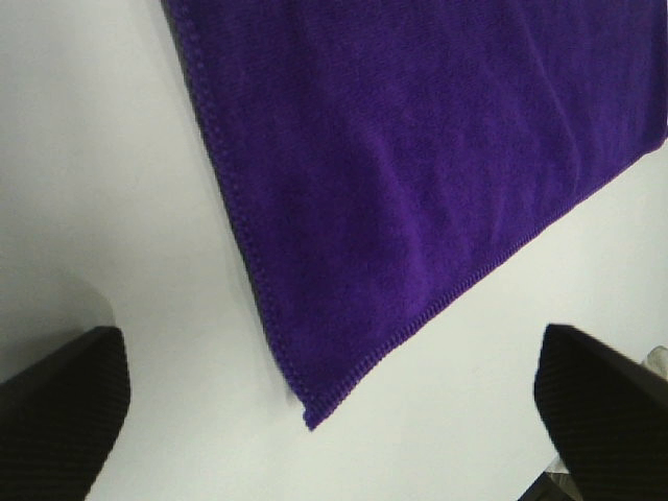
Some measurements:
Prompt: how much the gripper must go left-right, up-down and front-back for touching the towel seen at (395,141) (centimetres)? Digits only. Use signs: + is left and down and forward.
Response: (-2.3, -3.8, +7.2)

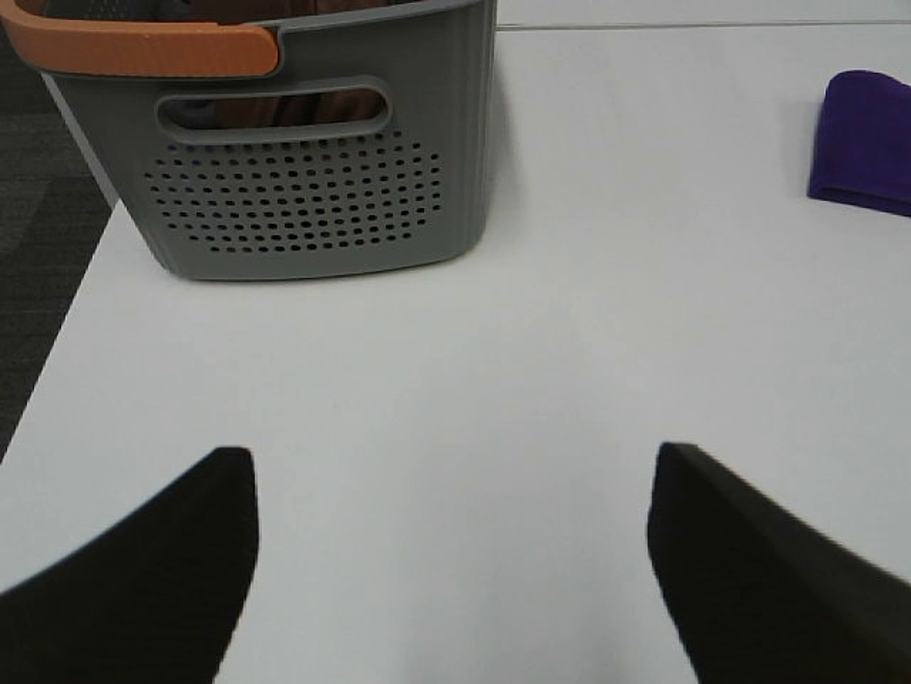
Prompt: how much the gripper must go left-right, up-down and front-back for touching the orange handle (centimetres)? Digits only. Count left and down and forward as positive.
Response: (+17.5, -7.0, +25.2)

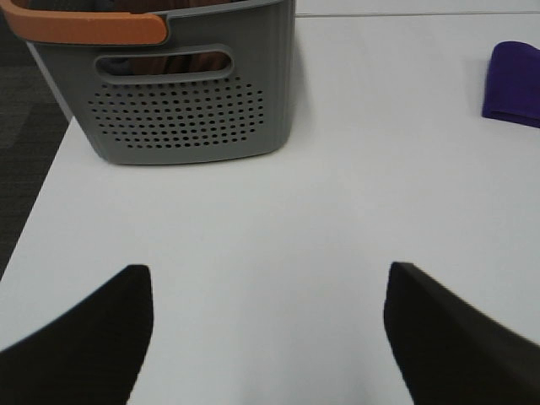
Prompt: how much the gripper must go left-right, up-down and front-back for touching the orange handle (centimetres)? Digits only. Use signs: + is left and down and forward.
Response: (+16.0, -7.0, +25.2)

